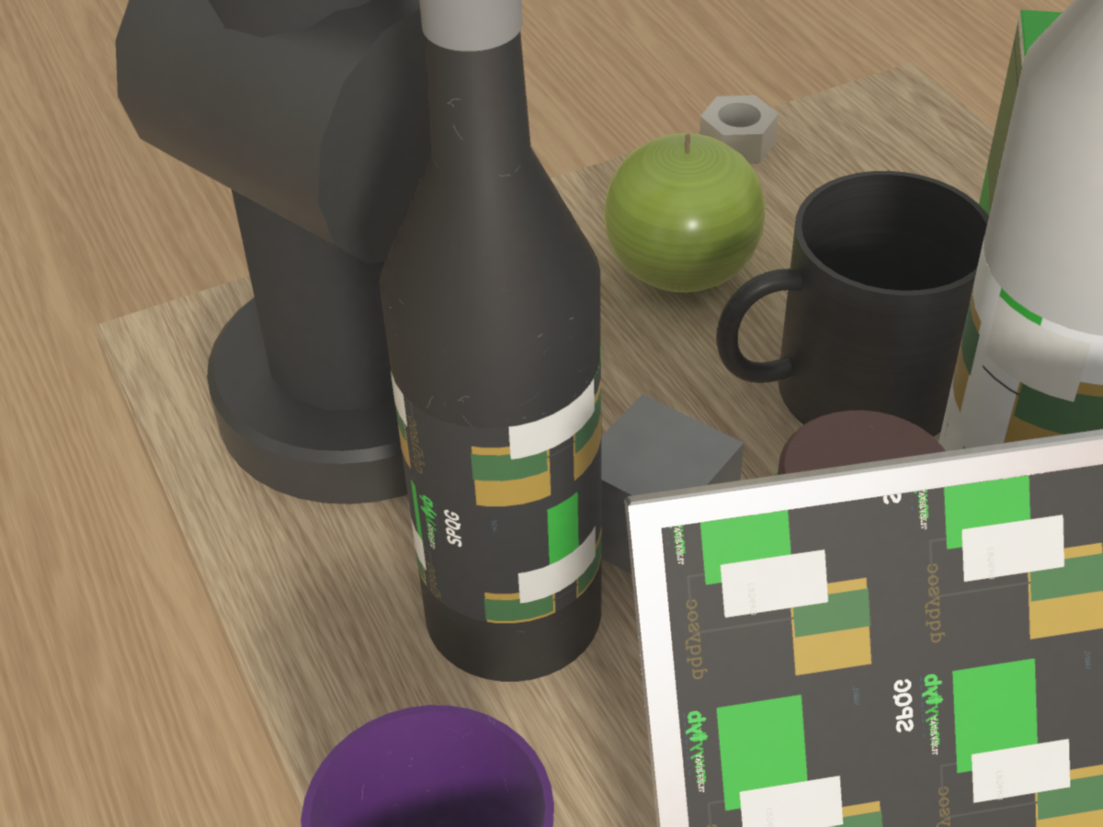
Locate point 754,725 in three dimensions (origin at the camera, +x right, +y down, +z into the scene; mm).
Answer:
(64, 98, 486)

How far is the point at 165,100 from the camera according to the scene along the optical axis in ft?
1.976

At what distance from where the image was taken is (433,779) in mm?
548

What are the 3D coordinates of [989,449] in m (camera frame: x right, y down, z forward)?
(0.136, 0.011, 0.478)

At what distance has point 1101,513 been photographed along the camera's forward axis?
484 millimetres

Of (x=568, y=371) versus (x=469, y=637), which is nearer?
(x=568, y=371)

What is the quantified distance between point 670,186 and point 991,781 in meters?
0.350

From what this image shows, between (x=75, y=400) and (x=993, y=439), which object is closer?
(x=993, y=439)

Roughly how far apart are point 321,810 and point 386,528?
0.199 meters

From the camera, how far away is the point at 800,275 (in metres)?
0.685

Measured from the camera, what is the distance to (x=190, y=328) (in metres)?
0.793

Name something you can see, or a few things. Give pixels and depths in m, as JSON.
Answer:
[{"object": "nut", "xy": [742, 125], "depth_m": 0.898}]

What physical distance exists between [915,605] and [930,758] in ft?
0.175

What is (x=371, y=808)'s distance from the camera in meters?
0.542

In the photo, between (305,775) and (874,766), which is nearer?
(874,766)

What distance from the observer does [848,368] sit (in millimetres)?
690

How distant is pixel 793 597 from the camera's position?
0.478 m

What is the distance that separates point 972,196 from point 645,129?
123.3 centimetres
